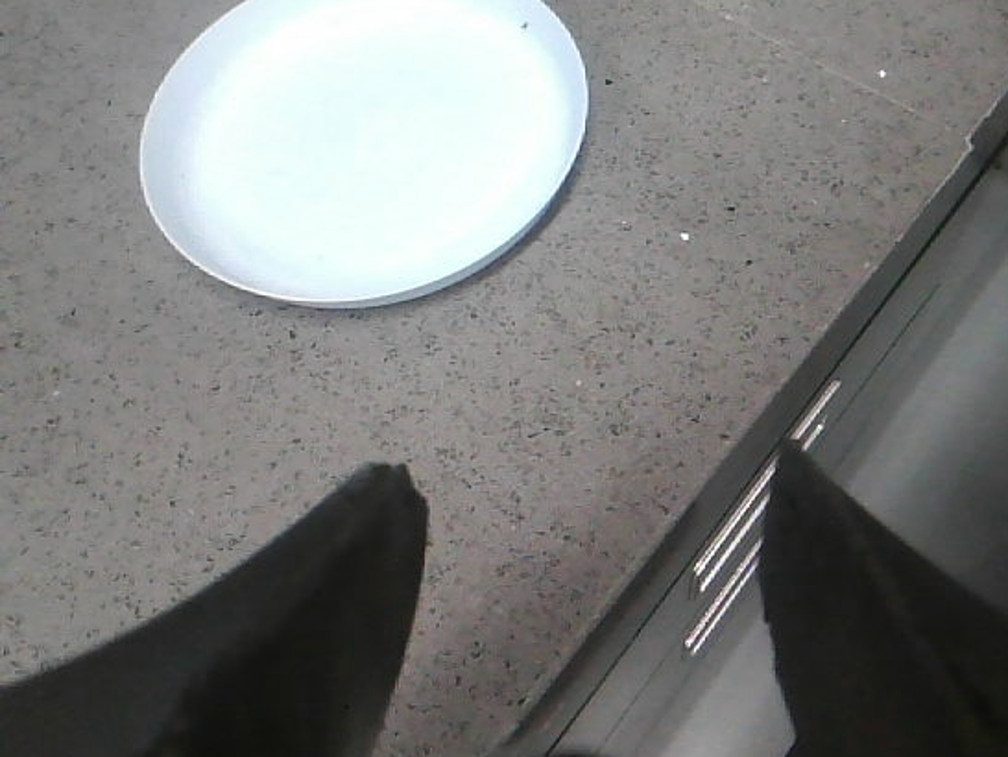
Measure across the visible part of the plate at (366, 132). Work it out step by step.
Real size ≈ 18.2 cm
Edges: (143, 131), (582, 131)
Size in the image = 582 − 143 = 439 px
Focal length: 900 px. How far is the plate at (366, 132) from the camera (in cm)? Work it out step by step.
Depth = focal length × real size / size in the image = 900 × 18.2 / 439 = 37.3 cm
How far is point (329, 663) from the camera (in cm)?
9.0
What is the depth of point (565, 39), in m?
0.39
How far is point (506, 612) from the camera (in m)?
0.29
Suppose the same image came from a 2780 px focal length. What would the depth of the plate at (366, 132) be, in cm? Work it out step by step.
Depth = focal length × real size / size in the image = 2780 × 18.2 / 439 = 115.3 cm
